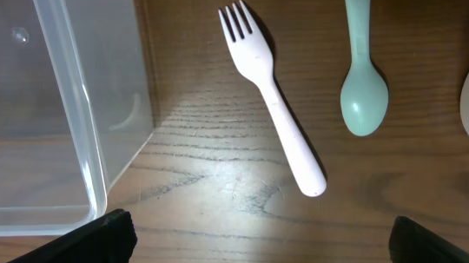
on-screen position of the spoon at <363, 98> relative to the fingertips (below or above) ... above
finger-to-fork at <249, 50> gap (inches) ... 5.1
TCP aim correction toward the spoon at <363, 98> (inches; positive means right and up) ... [+2.9, +0.5]
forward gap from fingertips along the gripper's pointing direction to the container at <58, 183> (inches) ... 5.0
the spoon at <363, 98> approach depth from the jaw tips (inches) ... 4.7
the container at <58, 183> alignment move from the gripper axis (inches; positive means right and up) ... [-6.8, -2.7]
